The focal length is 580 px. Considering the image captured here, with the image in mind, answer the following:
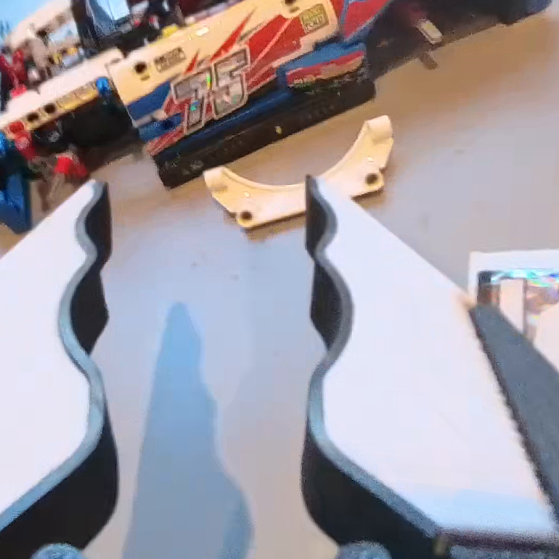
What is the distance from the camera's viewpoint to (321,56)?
0.232 meters

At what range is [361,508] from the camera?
0.072 m

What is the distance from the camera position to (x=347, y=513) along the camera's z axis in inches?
2.95

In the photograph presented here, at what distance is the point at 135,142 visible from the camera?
0.881 feet

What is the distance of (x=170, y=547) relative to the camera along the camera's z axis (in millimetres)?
172

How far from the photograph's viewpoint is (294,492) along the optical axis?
0.568 feet

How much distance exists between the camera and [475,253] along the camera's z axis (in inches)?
7.86
